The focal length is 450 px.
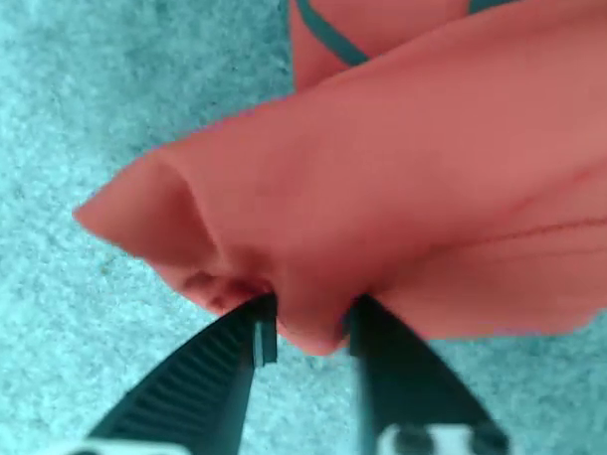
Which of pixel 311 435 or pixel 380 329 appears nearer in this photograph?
pixel 380 329

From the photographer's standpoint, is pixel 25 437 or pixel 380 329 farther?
pixel 25 437

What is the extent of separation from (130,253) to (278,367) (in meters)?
0.06

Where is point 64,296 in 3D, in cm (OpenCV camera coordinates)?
(-7.8, 2.3, 14.7)

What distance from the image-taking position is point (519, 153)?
11.9cm

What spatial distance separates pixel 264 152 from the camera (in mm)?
124

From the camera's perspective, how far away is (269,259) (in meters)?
0.13

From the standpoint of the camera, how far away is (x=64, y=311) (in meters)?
0.15

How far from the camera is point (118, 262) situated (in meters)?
0.14

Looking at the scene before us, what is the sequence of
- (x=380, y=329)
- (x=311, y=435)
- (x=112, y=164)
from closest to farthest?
1. (x=380, y=329)
2. (x=112, y=164)
3. (x=311, y=435)

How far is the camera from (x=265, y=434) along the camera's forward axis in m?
0.16

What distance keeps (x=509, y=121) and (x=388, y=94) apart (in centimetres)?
3.2

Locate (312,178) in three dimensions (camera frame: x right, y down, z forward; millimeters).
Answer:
(3, -14, 125)

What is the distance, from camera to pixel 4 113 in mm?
129

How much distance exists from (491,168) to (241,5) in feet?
0.26

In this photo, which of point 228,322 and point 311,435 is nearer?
point 228,322

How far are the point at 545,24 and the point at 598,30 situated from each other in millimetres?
13

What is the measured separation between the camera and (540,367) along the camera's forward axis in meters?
0.15

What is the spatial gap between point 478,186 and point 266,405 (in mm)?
101

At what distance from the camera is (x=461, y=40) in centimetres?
11.4

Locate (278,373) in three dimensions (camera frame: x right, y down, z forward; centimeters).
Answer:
(-0.9, 4.9, 15.2)

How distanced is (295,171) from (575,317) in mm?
95

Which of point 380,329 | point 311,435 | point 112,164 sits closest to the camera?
point 380,329
